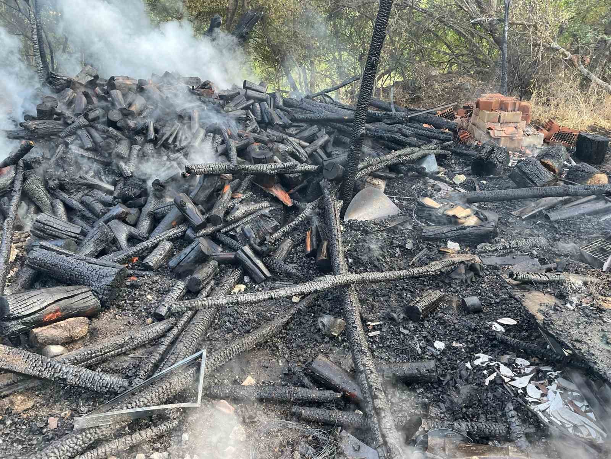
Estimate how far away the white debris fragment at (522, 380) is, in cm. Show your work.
Opposite edges: (507, 382), (533, 375)
Real size: about 24.5 cm
Size in pixels = sqrt((533 - 507)^2 + (382 - 375)^2) = 27 px
Focal length: about 380 px
Distance from the camera = focal length * real size / size in pixels = 380 * 24.5 / 27 = 344.8 cm
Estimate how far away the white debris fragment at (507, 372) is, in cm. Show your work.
Opposite edges: (499, 363), (512, 378)
Real size: about 18.3 cm
Size in pixels = sqrt((512 - 499)^2 + (378 - 363)^2) = 20 px
Distance from the camera = focal length * real size / size in pixels = 380 * 18.3 / 20 = 347.7 cm
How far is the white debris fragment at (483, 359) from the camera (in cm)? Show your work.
Opposite edges: (474, 358), (491, 358)
Real size: about 16.9 cm
Size in pixels = 491 - 474 = 17 px
Distance from the camera = focal length * real size / size in pixels = 380 * 16.9 / 17 = 377.8 cm
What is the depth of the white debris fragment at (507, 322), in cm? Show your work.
Opposite edges: (496, 322), (516, 321)
Real size: about 21.6 cm
Size in pixels = sqrt((516 - 496)^2 + (322 - 321)^2) = 20 px
Distance from the camera = focal length * real size / size in pixels = 380 * 21.6 / 20 = 410.4 cm
